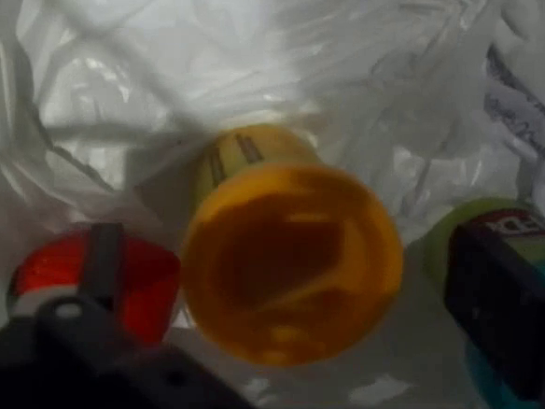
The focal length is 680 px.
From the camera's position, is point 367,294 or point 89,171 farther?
point 89,171

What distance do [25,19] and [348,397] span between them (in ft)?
0.526

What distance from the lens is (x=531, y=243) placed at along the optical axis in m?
0.189

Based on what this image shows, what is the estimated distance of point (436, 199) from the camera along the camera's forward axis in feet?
0.711

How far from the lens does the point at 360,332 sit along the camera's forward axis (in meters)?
0.169

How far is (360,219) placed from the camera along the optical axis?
0.159 m

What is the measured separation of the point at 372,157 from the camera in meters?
0.207

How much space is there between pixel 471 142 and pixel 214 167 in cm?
7.8

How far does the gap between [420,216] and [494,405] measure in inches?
2.31

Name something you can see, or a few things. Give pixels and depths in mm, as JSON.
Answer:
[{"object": "orange lid", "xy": [290, 267], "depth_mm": 161}]

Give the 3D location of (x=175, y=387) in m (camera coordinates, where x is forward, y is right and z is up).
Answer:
(0.092, -0.013, -0.024)

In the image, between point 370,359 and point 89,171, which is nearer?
point 89,171

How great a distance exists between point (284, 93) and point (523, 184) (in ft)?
0.256

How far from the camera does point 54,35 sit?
176 mm

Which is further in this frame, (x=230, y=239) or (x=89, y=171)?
(x=89, y=171)

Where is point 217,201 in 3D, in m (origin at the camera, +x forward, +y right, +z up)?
(0.154, -0.012, 0.001)

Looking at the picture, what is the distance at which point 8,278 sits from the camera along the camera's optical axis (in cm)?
18.4

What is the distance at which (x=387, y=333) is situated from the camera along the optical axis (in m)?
0.237
